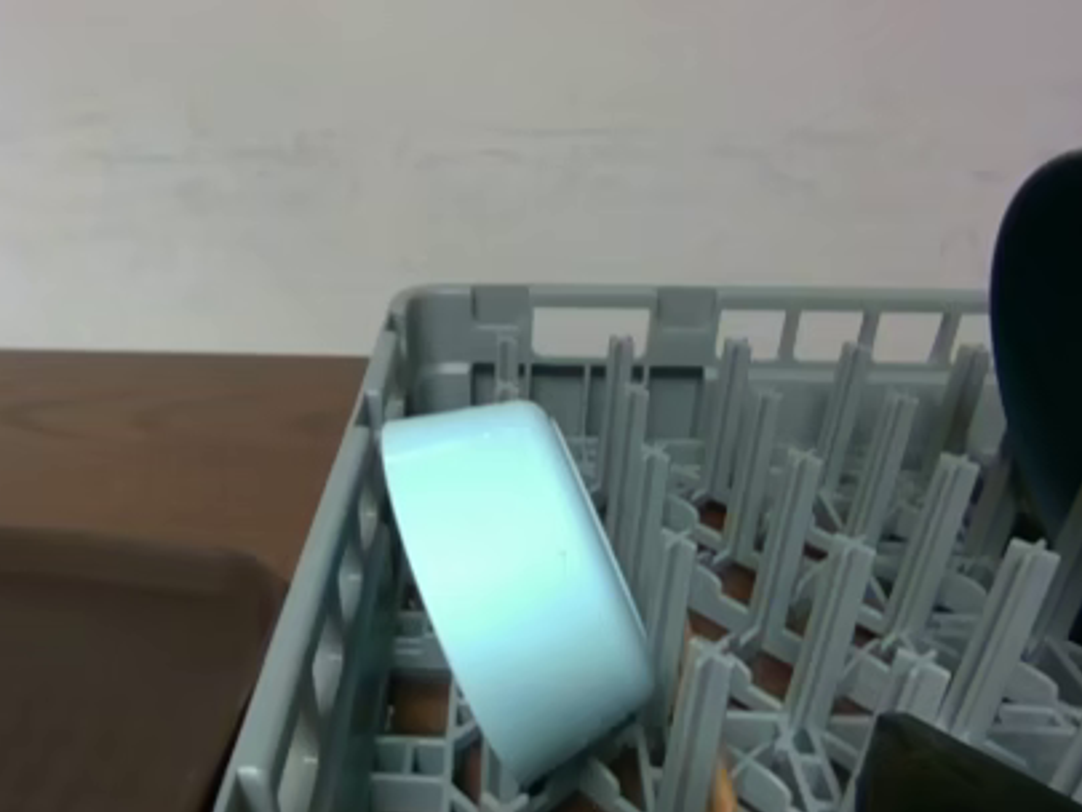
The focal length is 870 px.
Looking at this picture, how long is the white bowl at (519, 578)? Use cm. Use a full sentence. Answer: The span of the white bowl at (519, 578) along its longest direction is 10.4 cm.
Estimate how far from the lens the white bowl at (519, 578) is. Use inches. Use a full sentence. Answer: The white bowl at (519, 578) is at a depth of 8.7 in.
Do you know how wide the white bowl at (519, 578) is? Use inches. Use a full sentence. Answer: Edge to edge, the white bowl at (519, 578) spans 2.0 in.
